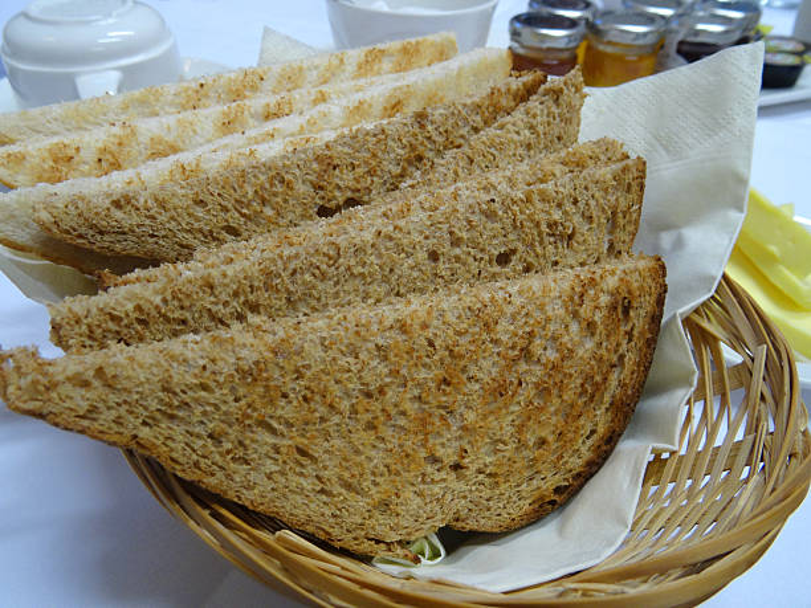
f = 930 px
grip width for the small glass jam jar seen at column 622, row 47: 4.5 cm
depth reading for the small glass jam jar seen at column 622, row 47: 42.1 cm
